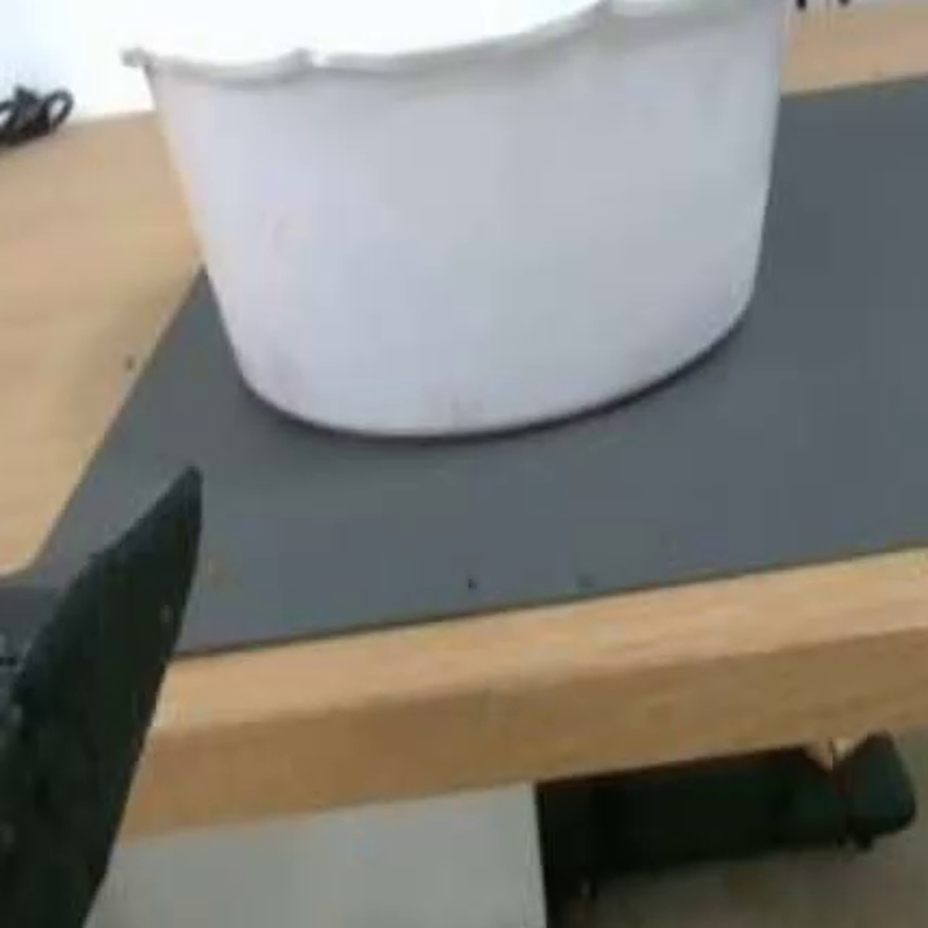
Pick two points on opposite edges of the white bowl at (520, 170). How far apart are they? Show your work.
Physical size ≈ 17.6 cm
Opposite edges: (203, 243), (776, 112)
Size in the image = √((776 - 203)² + (243 - 112)²) = 588 px
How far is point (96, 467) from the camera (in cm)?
33.2
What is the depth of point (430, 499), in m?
0.29
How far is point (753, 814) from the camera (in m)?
1.29
